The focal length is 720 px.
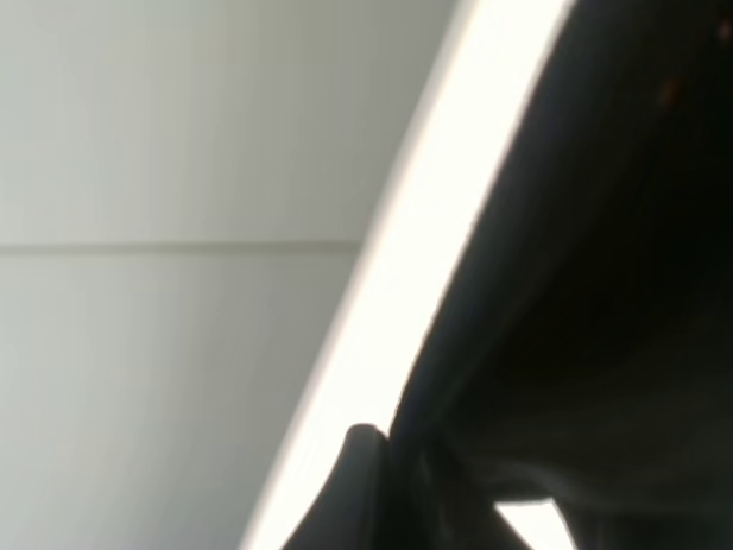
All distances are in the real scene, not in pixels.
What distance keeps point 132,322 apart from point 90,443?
0.329 feet

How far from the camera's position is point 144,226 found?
17.15 inches

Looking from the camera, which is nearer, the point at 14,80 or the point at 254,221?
the point at 14,80

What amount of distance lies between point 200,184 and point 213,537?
0.345m

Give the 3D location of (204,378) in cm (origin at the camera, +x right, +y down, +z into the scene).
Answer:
(-11.9, 7.6, 53.3)

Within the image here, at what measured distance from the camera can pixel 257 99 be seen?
450mm

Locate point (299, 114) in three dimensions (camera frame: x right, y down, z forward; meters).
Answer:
(-0.043, -0.104, 0.470)

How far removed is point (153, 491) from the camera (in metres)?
0.566

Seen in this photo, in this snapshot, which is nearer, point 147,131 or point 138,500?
point 147,131

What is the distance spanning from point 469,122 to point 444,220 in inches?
2.24

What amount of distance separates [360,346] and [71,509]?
246mm

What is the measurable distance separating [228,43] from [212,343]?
0.210 meters

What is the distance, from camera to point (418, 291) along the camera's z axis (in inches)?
17.20

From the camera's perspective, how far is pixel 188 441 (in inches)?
21.98

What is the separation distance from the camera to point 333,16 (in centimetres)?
46.2

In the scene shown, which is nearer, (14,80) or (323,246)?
(14,80)

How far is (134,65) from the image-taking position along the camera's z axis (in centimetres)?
38.6

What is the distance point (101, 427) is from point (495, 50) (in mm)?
353

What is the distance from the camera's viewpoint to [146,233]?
0.439 m

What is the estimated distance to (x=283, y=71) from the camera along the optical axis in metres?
0.456

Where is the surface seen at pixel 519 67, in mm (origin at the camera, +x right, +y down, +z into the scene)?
(80, -108, 379)
